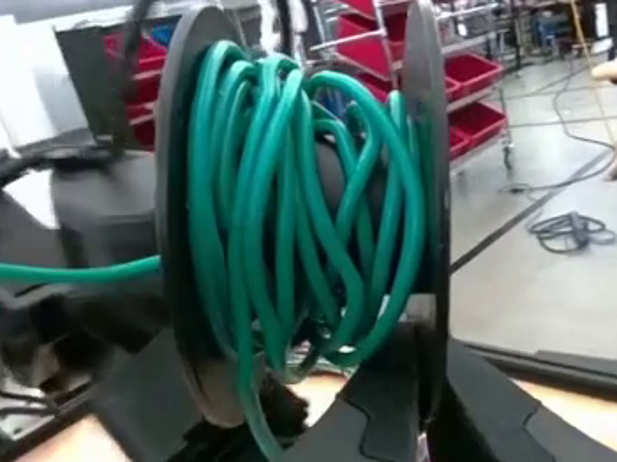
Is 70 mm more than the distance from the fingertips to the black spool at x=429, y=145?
Yes.

